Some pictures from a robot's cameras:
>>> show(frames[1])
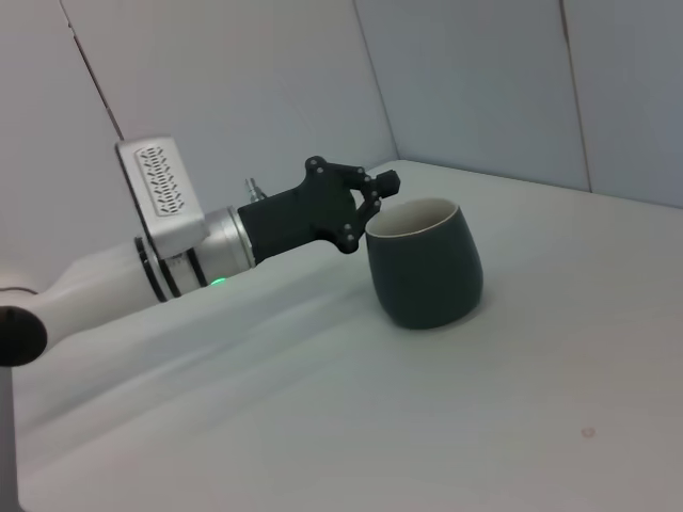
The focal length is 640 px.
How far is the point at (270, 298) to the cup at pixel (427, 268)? ~22.6 cm
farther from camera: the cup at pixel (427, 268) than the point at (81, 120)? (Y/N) N
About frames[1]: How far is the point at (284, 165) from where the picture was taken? ~94.7 cm
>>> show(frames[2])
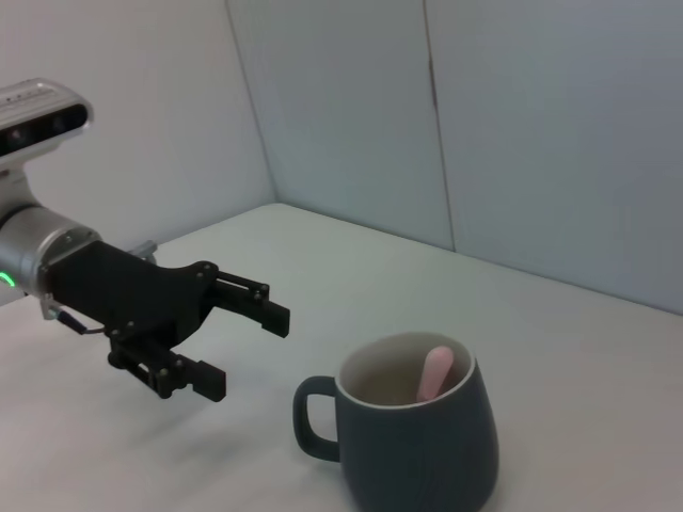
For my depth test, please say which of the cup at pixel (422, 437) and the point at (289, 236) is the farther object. the point at (289, 236)
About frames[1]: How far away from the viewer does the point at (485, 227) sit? ~68.4 cm
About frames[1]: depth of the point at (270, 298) ~67.8 cm
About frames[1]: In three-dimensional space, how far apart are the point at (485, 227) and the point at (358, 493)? ~36.9 cm
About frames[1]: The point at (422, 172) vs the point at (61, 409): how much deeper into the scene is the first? ~32.6 cm
